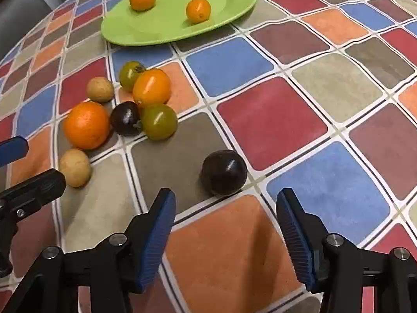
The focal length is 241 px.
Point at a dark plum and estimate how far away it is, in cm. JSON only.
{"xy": [223, 173], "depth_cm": 13.9}
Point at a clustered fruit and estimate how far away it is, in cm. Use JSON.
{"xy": [129, 109], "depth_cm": 17.6}
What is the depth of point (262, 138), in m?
0.173
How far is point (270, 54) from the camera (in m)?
0.227
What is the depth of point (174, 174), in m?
0.163
